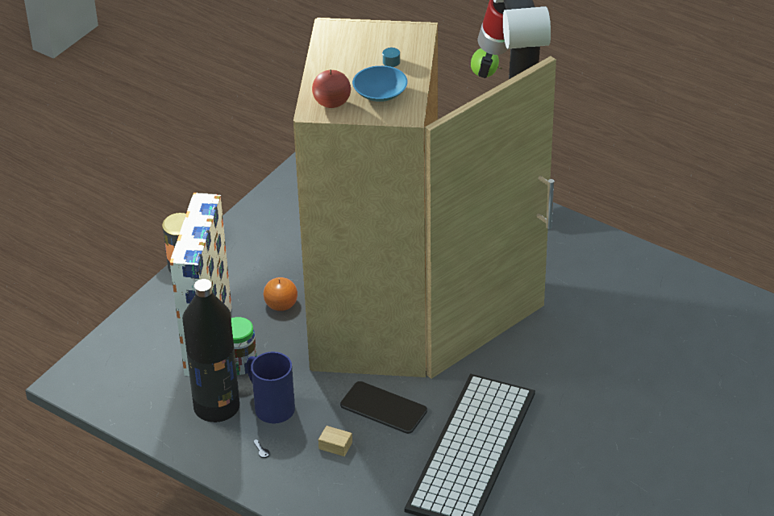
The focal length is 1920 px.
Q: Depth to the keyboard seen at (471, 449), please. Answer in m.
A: 3.53m
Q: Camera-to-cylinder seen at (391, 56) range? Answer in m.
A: 3.40m
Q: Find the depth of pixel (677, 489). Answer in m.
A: 3.47m
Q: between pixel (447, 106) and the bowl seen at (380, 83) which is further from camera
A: pixel (447, 106)
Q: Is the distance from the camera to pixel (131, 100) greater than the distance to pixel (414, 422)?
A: yep
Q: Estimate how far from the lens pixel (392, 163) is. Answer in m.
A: 3.34m
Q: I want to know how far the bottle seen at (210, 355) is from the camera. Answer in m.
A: 3.50m
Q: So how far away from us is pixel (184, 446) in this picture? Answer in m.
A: 3.57m
